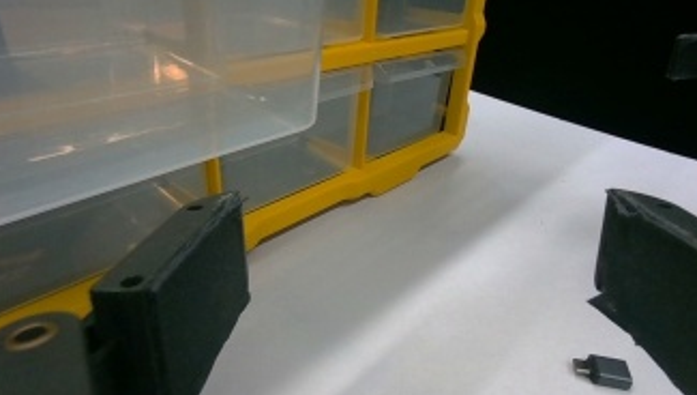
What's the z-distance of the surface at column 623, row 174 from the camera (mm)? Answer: 434 millimeters
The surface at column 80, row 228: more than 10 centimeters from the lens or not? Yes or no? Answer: yes
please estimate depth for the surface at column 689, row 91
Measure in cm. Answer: 92.7 centimeters
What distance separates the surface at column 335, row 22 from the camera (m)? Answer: 0.287 meters
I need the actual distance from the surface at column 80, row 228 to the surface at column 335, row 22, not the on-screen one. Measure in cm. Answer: 18.0 centimeters
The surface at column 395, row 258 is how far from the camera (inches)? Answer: 12.0 inches
